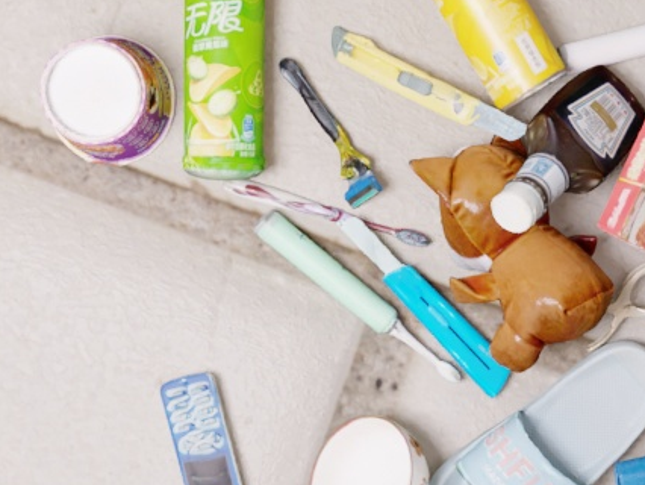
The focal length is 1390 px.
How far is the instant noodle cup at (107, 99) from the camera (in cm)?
115.2
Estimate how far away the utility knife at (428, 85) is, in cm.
118.5
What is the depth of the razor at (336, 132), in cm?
120.1
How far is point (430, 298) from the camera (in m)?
1.202
